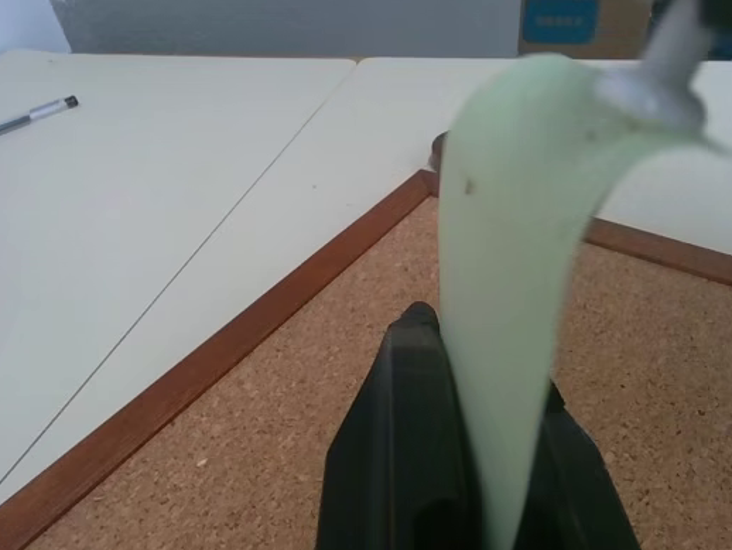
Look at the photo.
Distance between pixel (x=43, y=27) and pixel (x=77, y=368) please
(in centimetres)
My estimate is 59.8 centimetres.
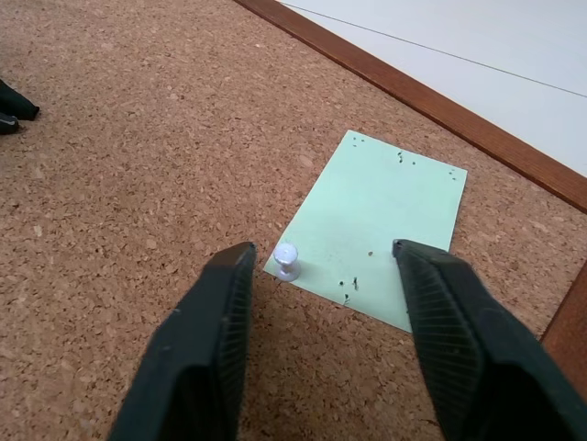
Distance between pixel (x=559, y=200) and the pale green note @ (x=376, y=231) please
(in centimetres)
My estimate is 7.7 centimetres.
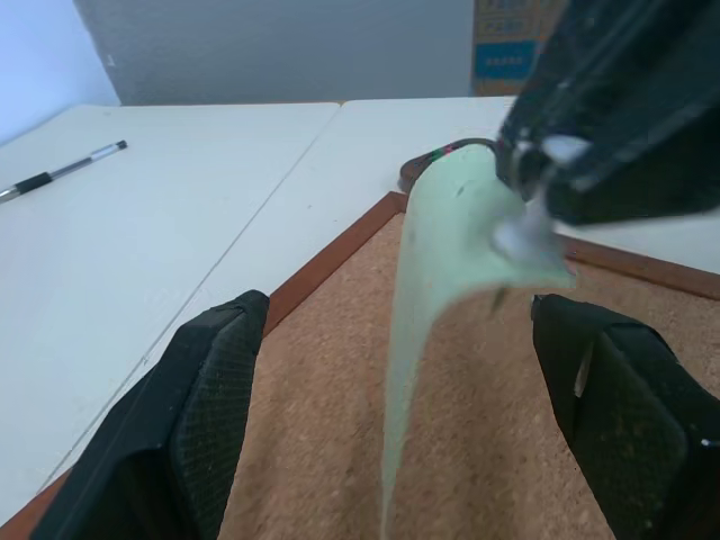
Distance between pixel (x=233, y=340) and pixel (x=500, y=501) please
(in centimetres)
My estimate is 11.5 centimetres.
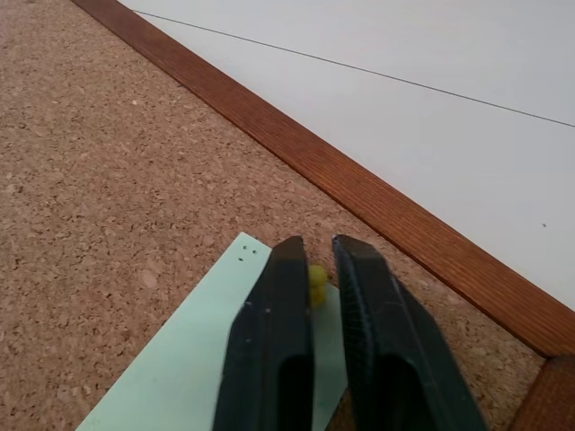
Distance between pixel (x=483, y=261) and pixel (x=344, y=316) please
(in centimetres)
My estimate is 5.2 centimetres.
